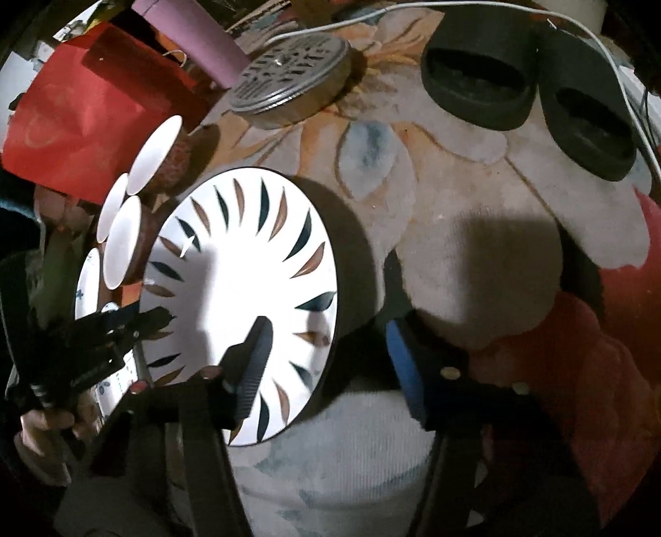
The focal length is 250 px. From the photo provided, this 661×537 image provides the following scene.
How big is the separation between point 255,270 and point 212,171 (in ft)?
0.47

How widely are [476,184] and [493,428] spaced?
13.7 cm

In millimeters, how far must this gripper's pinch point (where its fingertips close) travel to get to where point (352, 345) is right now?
23

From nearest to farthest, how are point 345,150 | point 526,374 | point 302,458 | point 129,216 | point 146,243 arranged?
point 526,374
point 302,458
point 345,150
point 146,243
point 129,216

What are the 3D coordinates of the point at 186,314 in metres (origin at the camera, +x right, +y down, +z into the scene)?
(-0.127, 0.047, 0.202)

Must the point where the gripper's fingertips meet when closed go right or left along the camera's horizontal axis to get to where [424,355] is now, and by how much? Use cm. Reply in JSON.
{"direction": "right", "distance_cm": 3.5}

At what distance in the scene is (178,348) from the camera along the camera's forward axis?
190mm

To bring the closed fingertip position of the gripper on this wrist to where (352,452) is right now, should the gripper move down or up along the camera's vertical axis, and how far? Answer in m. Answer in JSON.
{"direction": "down", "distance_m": 0.080}

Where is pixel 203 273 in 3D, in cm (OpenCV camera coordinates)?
(-10.7, 0.9, 20.2)

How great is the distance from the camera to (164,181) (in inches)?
9.20

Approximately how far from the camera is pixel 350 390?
137mm

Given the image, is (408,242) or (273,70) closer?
(408,242)

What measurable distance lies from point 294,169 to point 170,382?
0.21m

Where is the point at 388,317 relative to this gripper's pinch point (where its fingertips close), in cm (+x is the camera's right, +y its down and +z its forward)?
(3.4, -0.6, 1.0)

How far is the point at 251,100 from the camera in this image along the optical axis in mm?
191

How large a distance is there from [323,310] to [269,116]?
0.18 m

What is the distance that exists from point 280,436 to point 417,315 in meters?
0.12

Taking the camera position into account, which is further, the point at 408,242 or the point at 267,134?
the point at 267,134

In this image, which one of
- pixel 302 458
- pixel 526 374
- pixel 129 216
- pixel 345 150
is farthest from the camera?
pixel 129 216

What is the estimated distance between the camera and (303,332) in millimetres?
145

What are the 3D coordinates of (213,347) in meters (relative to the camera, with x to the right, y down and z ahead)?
(-0.091, 0.068, 0.182)

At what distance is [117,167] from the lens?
0.992 feet

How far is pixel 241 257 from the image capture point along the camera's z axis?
0.19m

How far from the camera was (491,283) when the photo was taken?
12.0 centimetres

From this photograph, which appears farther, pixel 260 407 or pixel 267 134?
pixel 267 134

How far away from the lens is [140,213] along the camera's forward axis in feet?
0.66

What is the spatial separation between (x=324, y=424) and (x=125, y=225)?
31.0 cm
